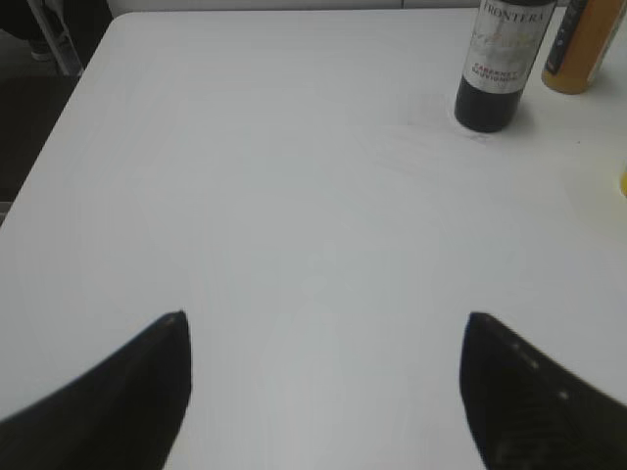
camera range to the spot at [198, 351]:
342 millimeters
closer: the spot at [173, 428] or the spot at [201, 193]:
the spot at [173, 428]
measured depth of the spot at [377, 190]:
434 millimeters
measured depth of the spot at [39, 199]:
439 millimeters
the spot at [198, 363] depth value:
335 millimeters
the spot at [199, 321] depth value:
356 millimeters
